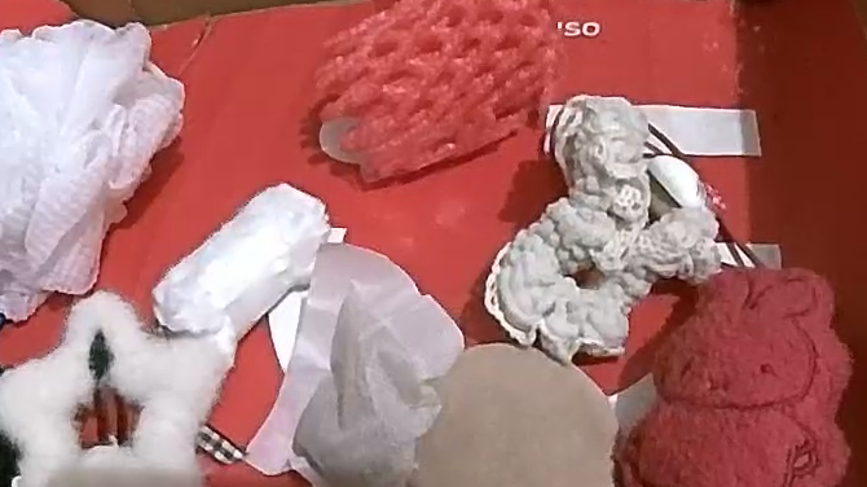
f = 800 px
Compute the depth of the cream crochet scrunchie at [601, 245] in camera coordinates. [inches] 6.9
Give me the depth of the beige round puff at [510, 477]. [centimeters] 16.6
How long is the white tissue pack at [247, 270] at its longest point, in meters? 0.050
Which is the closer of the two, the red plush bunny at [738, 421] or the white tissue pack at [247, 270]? red plush bunny
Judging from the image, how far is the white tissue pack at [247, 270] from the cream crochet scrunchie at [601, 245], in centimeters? 8.6
